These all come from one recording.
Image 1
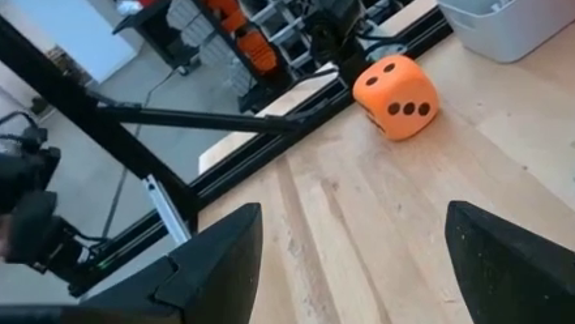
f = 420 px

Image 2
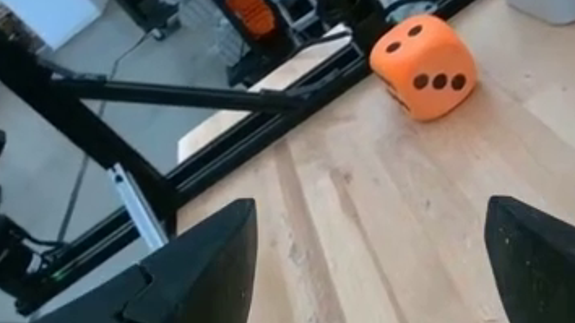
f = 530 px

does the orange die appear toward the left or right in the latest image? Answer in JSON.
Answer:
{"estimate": "right"}
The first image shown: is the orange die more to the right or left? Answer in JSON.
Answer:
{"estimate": "right"}
